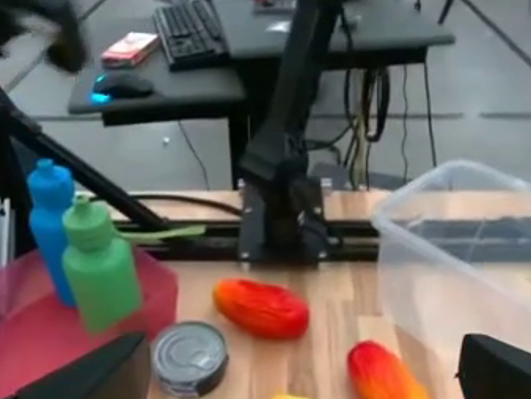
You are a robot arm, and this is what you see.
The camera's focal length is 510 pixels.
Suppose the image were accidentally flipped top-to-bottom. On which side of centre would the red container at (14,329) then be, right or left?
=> left
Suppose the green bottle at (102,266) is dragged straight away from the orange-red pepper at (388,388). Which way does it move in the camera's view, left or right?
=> left
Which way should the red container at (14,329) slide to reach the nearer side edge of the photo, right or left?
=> left
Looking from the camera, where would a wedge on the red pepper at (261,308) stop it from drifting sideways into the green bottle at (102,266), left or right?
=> left
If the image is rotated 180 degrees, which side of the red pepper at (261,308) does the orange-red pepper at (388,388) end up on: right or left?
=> left
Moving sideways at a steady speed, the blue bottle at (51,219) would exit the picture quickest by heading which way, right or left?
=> left
